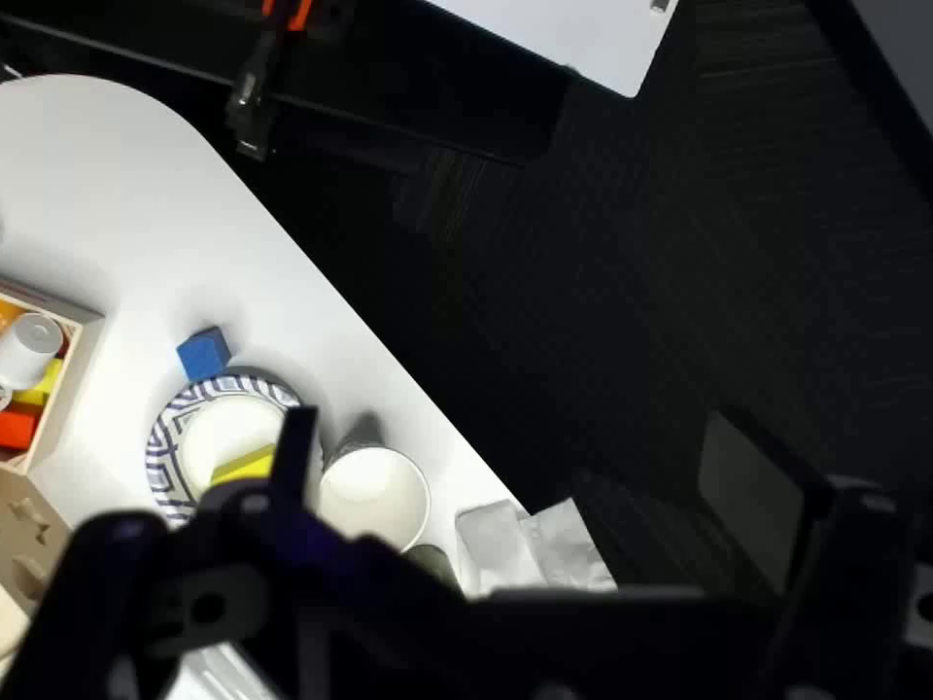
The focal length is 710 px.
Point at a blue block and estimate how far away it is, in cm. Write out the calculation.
Pixel: (202, 351)
Endpoints: (181, 363), (227, 346)
Apparent size = √((227 − 181)² + (363 − 346)²) = 49 px
True size ≈ 3.9 cm
Depth = focal length × true size / apparent size = 710 × 3.9 / 49 = 56.5 cm
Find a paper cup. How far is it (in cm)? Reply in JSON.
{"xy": [375, 489], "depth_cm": 56.6}
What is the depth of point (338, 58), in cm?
47.1
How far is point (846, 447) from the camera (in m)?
1.572
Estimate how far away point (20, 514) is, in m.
0.597
